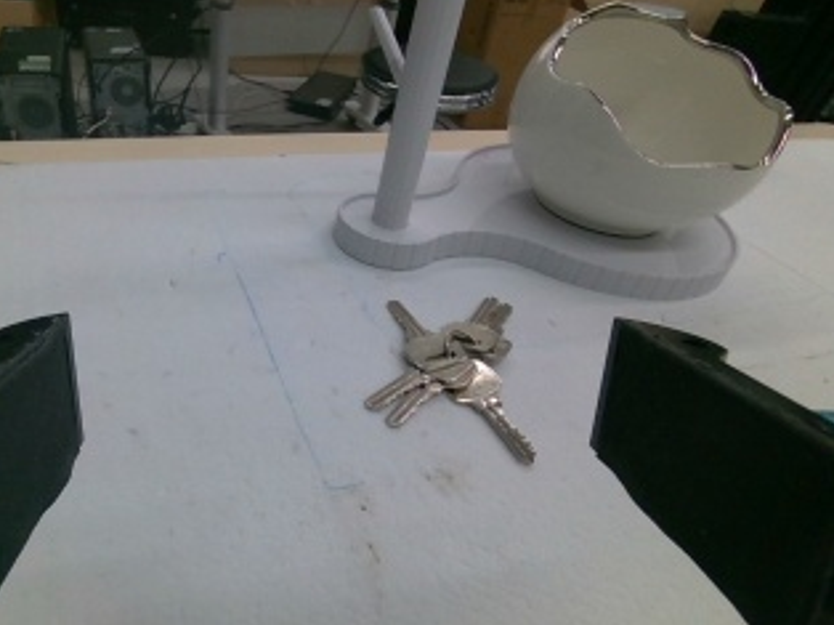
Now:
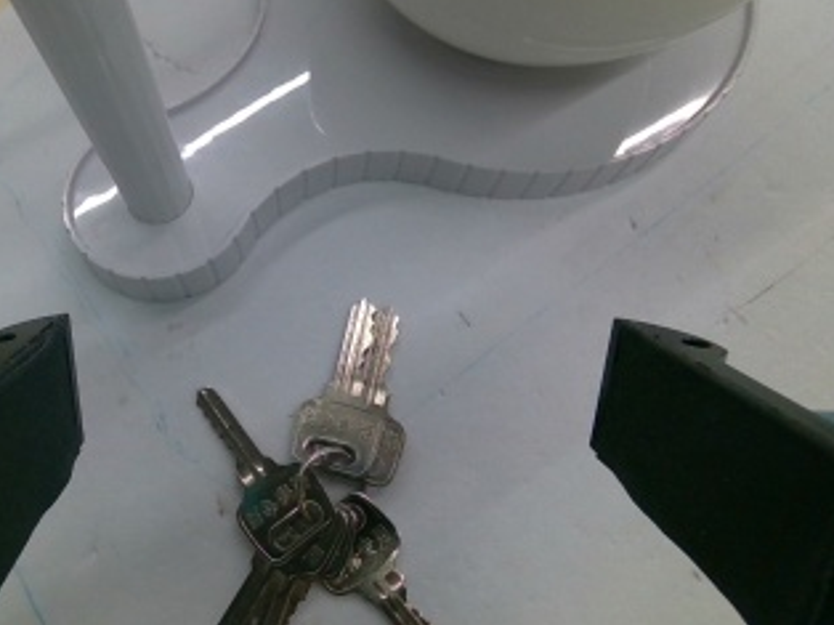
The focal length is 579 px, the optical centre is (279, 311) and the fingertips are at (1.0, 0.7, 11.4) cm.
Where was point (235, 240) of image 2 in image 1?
[428, 242]
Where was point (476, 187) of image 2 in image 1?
[566, 273]
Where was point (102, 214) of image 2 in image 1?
[359, 216]
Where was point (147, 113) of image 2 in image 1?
[411, 172]
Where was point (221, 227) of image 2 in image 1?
[422, 234]
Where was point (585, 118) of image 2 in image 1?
[634, 260]
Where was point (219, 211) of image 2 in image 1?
[421, 233]
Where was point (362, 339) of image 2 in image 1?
[490, 308]
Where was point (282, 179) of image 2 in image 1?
[458, 229]
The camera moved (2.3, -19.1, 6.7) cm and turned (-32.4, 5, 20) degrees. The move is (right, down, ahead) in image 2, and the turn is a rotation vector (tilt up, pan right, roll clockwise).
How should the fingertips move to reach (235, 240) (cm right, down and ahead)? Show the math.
In image 1: (428, 242)
Lens distortion: small
With the camera's turn undone = (428, 242) rotated by (32.4, -5, -20) degrees = (301, -207)
Parallax in y = -207 - 240 = -447 px
Pixels from centre = -207 - 311 = -518 px
Depth = (focal length · move down - pixels from centre · move ahead) / parallax = (579 · (-19.1) - (-518) · 6.7) / (-447) = (-11058.9 - (-3470.6)) / (-447) = -7588.3 / (-447) = 17.0 cm
Right of the camera = (x - centre x) · depth / focal length = (235 - 279) · 17.0 / 579 = -1.3 cm
Down from the camera = (y - centre y) · depth / focal length = (240 - 311) · 17.0 / 579 = -2.1 cm
From the fingertips = (right, down, depth) - fingertips = (-1.3, -2.1, 17.0) - (1.0, 0.7, 11.4) = (-2.3, -2.8, 5.6) cm
Between the fingers? no
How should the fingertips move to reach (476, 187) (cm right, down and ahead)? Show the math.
In image 1: (566, 273)
Lens distortion: small
With the camera's turn undone = (566, 273) rotated by (32.4, -5, -20) degrees = (474, -220)
Parallax in y = -220 - 187 = -407 px
Pixels from centre = -220 - 311 = -531 px
Depth = (focal length · move down - pixels from centre · move ahead) / parallax = (579 · (-19.1) - (-531) · 6.7) / (-407) = (-11058.9 - (-3557.7)) / (-407) = -7501.2 / (-407) = 18.4 cm
Right of the camera = (x - centre x) · depth / focal length = (476 - 279) · 18.4 / 579 = 6.3 cm
Down from the camera = (y - centre y) · depth / focal length = (187 - 311) · 18.4 / 579 = -3.9 cm
From the fingertips = (right, down, depth) - fingertips = (6.3, -3.9, 18.4) - (1.0, 0.7, 11.4) = (5.3, -4.6, 7.0) cm
Between the fingers? no
